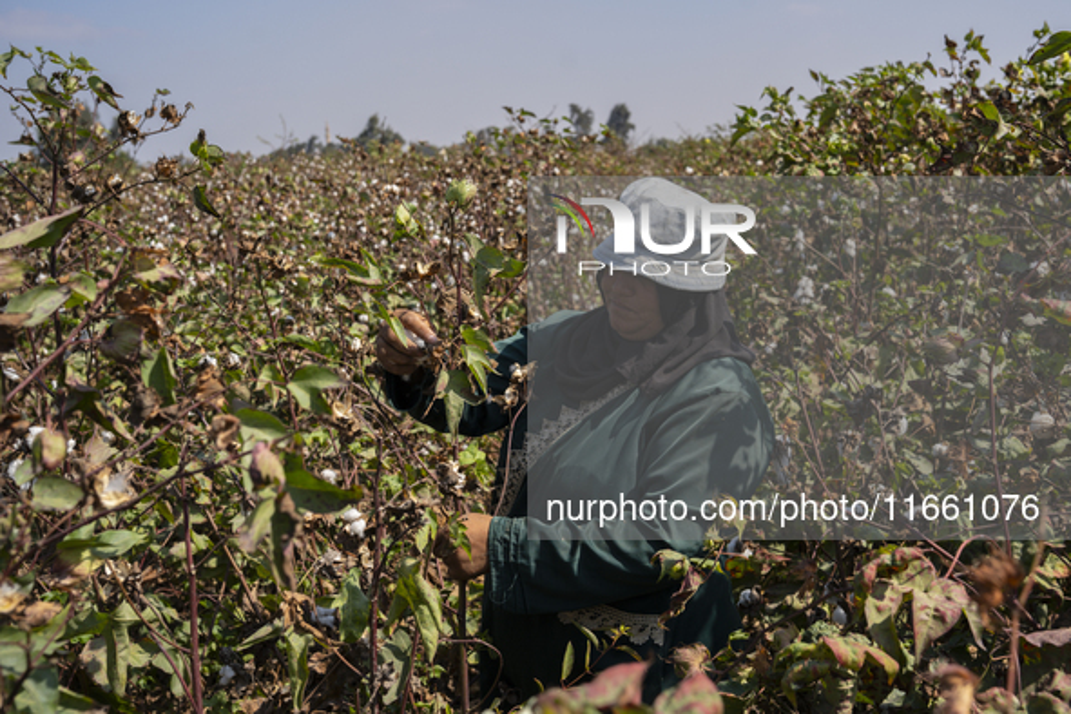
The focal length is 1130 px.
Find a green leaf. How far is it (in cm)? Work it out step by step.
Pixel: (421, 604)
Edge pixels: (406, 559), (434, 660)
Apparent size = √((434 - 406)² + (660 - 559)²) = 105 px
Physical size ≈ 13.0 cm
Depth = focal length × physical size / apparent size = 1130 × 13.0 / 105 = 139.9 cm
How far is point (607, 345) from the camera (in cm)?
201.6
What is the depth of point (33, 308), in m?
1.130
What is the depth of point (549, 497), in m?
1.885
